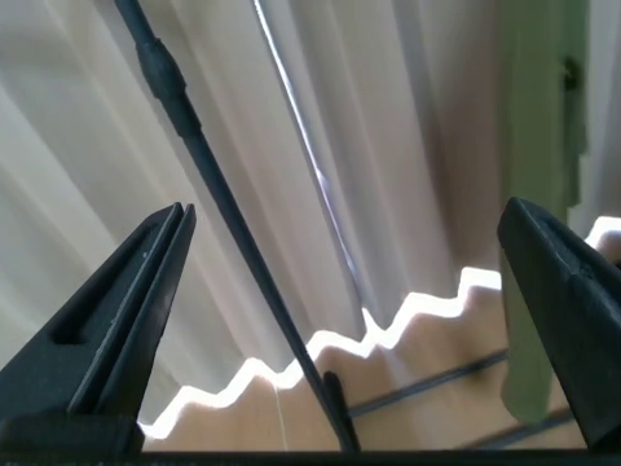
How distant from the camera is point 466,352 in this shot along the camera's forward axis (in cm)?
90.3

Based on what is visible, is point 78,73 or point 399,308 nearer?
point 78,73

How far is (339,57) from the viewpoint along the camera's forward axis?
0.590m

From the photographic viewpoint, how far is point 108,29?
20.31 inches

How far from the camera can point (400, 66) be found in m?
0.618

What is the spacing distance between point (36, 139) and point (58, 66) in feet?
0.372

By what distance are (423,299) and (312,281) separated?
272 mm

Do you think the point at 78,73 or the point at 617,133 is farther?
the point at 617,133

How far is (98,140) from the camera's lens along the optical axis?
58.4 cm

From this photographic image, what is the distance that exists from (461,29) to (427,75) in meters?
0.079

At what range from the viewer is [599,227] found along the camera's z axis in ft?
3.103

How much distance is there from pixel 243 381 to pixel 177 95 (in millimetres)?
710

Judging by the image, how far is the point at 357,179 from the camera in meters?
0.710

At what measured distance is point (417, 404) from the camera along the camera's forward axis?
85.9 centimetres

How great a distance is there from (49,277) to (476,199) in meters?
0.775

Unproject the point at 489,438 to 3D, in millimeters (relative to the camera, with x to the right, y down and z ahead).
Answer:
(334, 382, 778)

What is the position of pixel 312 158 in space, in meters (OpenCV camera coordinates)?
(0.004, -0.117, 0.662)

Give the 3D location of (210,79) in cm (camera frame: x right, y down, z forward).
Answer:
(-13.5, -20.8, 57.1)

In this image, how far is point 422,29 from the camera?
605mm

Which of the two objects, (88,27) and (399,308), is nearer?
(88,27)

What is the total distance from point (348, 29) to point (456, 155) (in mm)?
295
